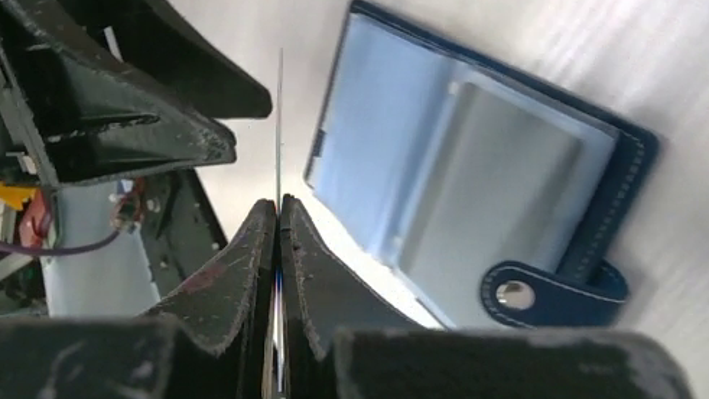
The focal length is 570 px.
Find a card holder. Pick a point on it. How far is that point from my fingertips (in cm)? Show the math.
Where the fingertips would meet: at (280, 210), depth: about 14.9 cm
Card holder: at (483, 179), depth: about 20.7 cm
Ahead = object depth - fingertip depth = 20.7 - 14.9 = 5.8 cm
Right of the fingertips: about 7.3 cm
Down from the fingertips: about -0.3 cm
Straight-line distance = sqrt(ahead^2 + right^2 + down^2) = sqrt(5.8^2 + 7.3^2 + (-0.3)^2) = 9.3 cm
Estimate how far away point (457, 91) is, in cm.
21.8
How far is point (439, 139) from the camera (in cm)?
22.4
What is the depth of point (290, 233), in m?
0.115
